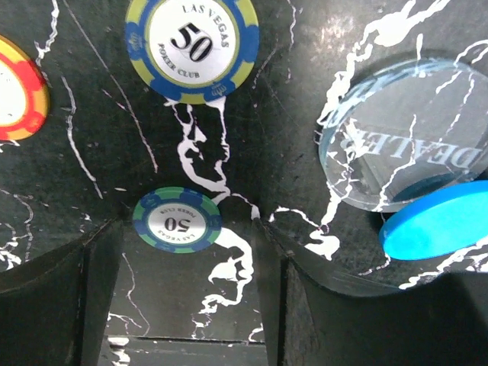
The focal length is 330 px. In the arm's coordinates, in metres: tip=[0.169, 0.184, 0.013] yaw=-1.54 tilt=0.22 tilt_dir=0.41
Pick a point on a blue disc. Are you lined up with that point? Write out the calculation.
Blue disc: pixel (450, 218)
Spot straight below the gripper: (185, 225)
Offset right in the image ≈ 0.103 m
Offset up in the image ≈ 0.020 m
Image right, in the arm's axes = (cos(yaw), sin(yaw)) = (cos(-1.54), sin(-1.54)) = (0.031, -1.000)
Image up, in the arm's axes = (-sin(yaw), cos(yaw)) = (1.000, 0.031)
Move = offset right × image right + offset up × image up = 0.103 × (0.031, -1.000) + 0.020 × (1.000, 0.031) = (0.023, -0.102) m
Goal = tip + move = (0.169, 0.184) + (0.023, -0.102) = (0.192, 0.082) m
Length of the move = √(0.023² + (-0.102)²) = 0.105 m
Lined up (within 0.02 m)? 0.105 ≥ 0.02, so no
